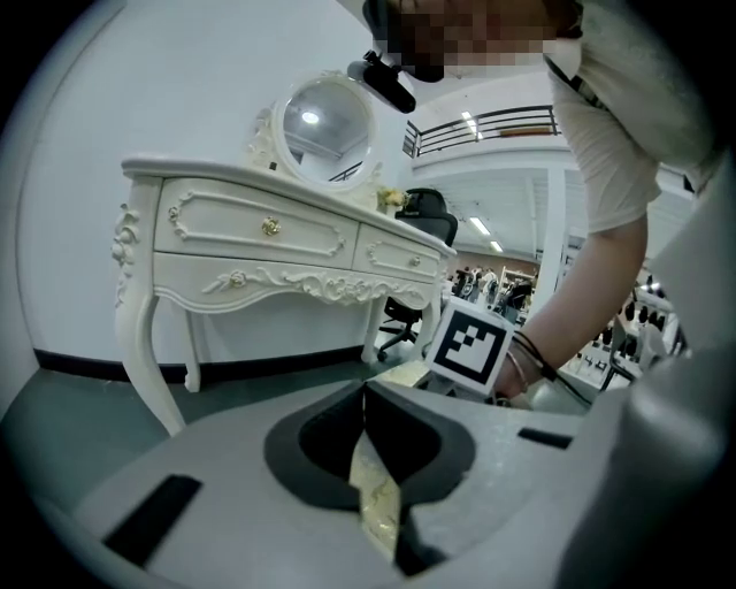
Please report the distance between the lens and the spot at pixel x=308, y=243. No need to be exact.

0.3 metres.

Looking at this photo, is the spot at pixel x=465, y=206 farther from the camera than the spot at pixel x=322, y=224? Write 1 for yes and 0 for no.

1

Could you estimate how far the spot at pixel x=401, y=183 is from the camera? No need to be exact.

3.3 metres.

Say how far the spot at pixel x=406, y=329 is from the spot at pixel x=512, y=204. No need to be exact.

3.8 metres.

